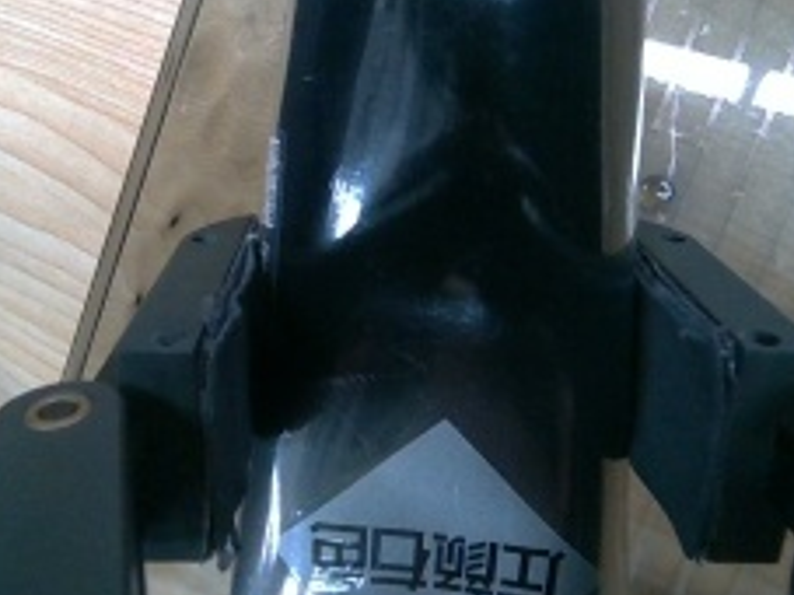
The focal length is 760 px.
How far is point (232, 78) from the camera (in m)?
0.144
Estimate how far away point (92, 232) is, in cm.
23.0
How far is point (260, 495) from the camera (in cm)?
8.4
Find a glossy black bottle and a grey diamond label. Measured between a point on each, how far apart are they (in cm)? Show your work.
Glossy black bottle: at (452, 222), depth ≈ 7.8 cm
Grey diamond label: at (424, 558), depth ≈ 7.9 cm
Difference in the image plane ≈ 3.5 cm
Depth difference = 7.9 - 7.8 = 0.1 cm
Total distance = √(difference in the image plane² + depth difference²) = √(3.5² + 0.1²) = 3.5 cm
